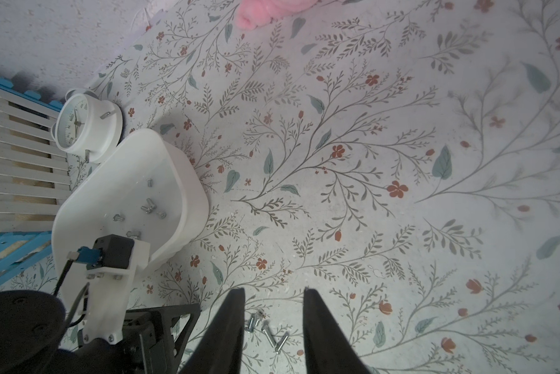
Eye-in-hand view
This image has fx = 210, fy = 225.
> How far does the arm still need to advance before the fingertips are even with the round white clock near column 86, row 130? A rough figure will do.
11 in
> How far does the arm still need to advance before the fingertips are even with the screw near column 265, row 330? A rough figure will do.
4 in
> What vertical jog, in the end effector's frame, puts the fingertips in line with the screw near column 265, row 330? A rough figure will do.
7 in down
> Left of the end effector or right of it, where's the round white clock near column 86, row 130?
left
